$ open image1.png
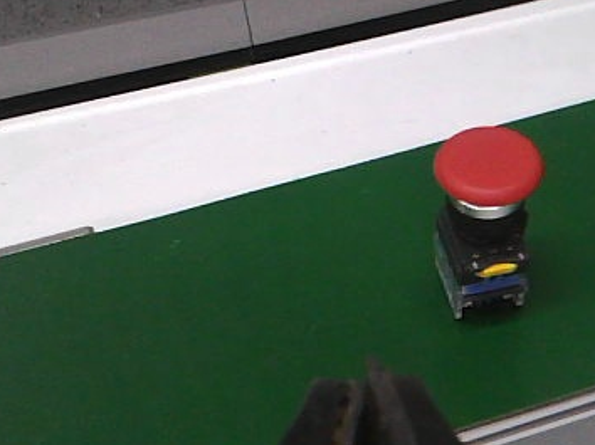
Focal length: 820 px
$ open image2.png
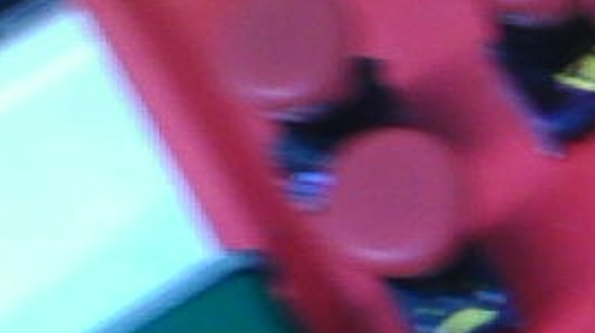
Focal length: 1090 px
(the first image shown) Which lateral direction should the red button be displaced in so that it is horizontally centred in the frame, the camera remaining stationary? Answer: left
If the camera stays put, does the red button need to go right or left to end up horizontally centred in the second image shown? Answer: left
